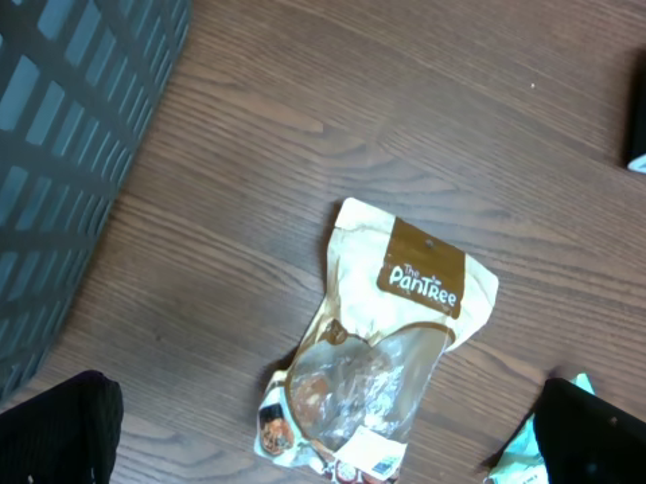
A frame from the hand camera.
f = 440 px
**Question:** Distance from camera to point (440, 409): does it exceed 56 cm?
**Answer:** No.

